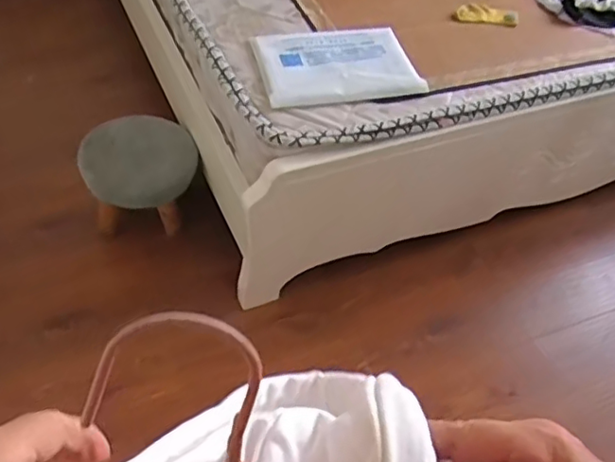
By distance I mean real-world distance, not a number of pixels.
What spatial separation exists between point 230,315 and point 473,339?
1.881 feet

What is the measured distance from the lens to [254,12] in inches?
53.06

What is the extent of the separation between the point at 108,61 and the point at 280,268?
0.938 m

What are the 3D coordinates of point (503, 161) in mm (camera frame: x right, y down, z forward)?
(468, -166, 1432)

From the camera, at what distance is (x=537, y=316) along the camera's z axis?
1.466 meters

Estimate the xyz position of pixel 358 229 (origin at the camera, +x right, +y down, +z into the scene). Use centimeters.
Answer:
(11.9, -0.3, 141.4)

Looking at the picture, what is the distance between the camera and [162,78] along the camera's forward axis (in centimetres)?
169.3

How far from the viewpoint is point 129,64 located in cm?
180.1

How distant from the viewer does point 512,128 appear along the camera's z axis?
1343 millimetres

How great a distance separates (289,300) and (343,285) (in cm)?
13.5

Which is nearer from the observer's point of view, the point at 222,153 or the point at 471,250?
the point at 222,153

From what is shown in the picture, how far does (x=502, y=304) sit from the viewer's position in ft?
4.795

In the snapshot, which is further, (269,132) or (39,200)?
(39,200)

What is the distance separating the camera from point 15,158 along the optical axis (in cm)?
158.7

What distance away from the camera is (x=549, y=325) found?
147.2 cm

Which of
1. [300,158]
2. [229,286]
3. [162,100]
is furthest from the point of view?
[162,100]

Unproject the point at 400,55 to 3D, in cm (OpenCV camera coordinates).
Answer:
(19.7, -37.1, 127.1)

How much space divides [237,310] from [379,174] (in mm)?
471

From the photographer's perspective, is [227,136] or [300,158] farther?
[227,136]

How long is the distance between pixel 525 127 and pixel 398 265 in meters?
0.429

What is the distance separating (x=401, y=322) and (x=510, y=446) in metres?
1.179

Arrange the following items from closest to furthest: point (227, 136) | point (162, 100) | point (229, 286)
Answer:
point (227, 136) < point (229, 286) < point (162, 100)

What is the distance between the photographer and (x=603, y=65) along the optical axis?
1344mm
